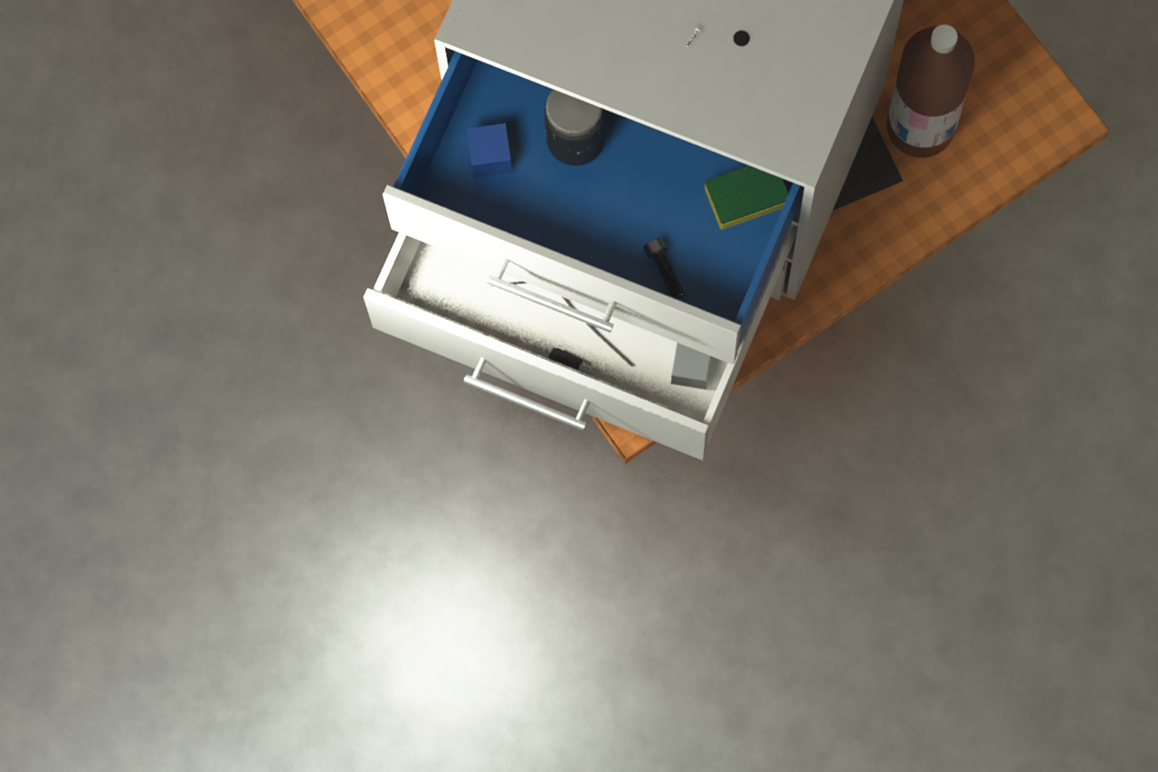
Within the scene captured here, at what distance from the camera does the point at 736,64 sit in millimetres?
3460

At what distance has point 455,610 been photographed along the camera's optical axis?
4.49 metres

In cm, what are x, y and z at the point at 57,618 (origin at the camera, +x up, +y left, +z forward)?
(-34.2, 76.7, 450.2)

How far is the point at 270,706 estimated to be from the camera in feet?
14.64

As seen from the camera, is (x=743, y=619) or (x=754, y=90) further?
(x=743, y=619)

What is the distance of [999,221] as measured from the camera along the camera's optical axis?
4631 mm

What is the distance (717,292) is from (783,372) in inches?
41.32

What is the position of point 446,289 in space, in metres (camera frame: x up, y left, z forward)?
(0.116, 0.160, 3.700)

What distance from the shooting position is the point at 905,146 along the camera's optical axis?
152.71 inches

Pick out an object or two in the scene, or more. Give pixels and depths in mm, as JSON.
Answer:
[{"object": "block", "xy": [489, 150], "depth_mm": 3542}, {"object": "plug", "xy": [569, 361], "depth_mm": 3662}]

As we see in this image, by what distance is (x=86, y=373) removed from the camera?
180.95 inches

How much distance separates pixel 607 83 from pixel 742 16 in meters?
0.17

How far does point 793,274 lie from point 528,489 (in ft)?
2.96

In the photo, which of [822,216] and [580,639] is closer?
[822,216]

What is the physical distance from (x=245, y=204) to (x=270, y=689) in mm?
746

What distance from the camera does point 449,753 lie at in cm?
444.1

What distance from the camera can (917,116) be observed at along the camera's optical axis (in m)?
3.76

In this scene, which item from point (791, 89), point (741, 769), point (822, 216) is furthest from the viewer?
point (741, 769)
